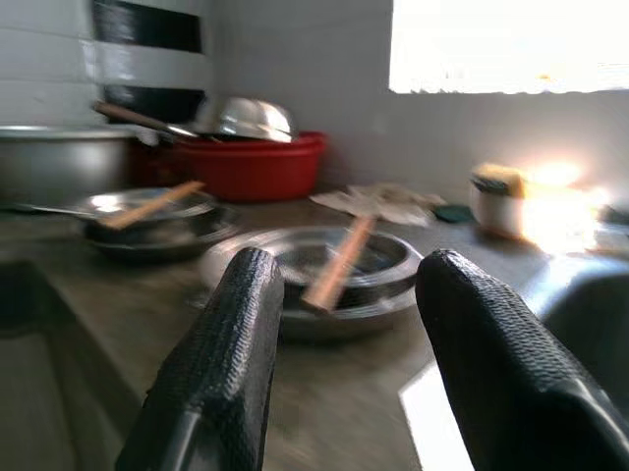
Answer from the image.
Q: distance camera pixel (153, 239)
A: The depth is 0.409 metres.
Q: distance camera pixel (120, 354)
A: The depth is 0.263 metres.
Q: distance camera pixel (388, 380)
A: The depth is 0.241 metres.
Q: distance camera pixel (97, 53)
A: The depth is 0.898 metres.
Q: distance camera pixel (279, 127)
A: The depth is 0.711 metres.
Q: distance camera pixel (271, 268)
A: The depth is 0.091 metres.
